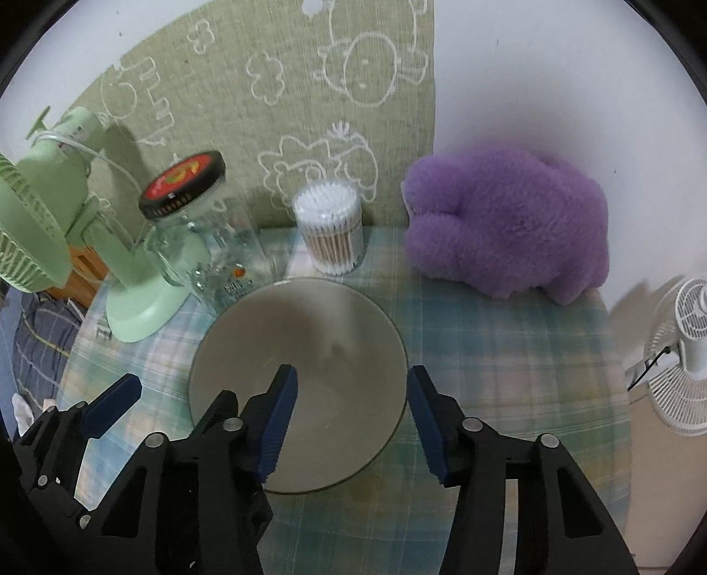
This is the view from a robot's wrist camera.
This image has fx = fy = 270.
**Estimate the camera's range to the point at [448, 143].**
Somewhere near 0.208 meters.

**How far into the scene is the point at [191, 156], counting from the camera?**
0.162 meters, roughly.

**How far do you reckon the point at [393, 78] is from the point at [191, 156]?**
About 0.173 meters apart.

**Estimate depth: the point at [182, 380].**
Roughly 0.210 meters from the viewpoint.

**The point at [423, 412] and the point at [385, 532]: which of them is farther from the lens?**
It's the point at [385, 532].

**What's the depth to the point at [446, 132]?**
Roughly 0.199 meters.

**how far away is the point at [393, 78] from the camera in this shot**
I'd say 0.164 meters.

